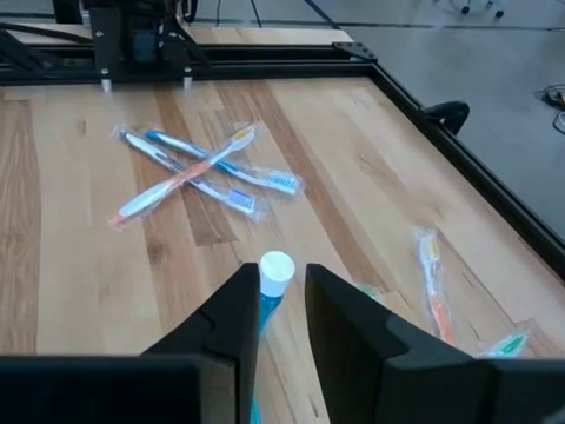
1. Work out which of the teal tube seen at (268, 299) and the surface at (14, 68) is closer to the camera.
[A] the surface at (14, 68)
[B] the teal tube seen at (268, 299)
B
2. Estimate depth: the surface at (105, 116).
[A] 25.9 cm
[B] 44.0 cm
B
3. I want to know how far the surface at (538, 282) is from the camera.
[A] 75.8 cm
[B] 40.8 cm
B
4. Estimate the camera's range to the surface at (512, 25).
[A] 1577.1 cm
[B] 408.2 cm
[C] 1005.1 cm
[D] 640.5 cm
B
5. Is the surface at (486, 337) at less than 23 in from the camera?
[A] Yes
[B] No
A
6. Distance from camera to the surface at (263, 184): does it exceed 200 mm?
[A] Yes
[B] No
A
